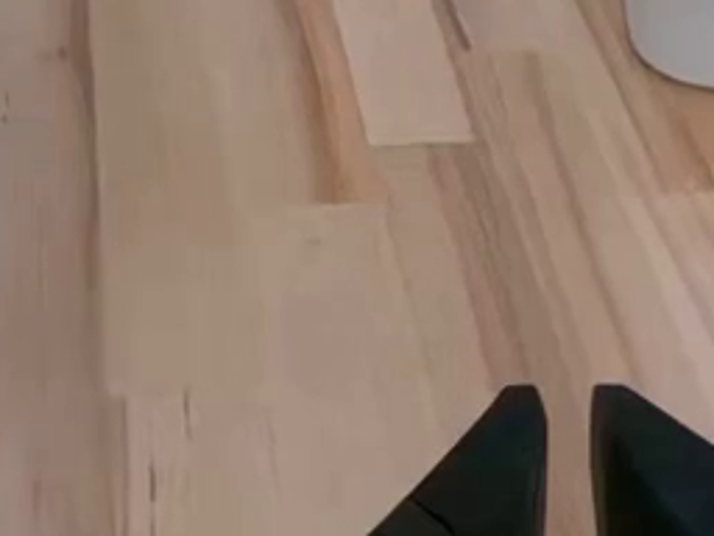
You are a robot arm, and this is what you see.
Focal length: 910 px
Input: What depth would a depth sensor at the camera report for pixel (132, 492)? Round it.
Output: approx. 0.25 m
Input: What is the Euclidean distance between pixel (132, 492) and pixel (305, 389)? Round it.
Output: approx. 0.05 m
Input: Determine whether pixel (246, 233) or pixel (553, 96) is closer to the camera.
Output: pixel (246, 233)
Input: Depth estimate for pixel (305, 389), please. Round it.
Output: approx. 0.27 m
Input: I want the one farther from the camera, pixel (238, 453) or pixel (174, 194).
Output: pixel (174, 194)
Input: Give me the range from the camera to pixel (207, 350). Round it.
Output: approx. 0.28 m
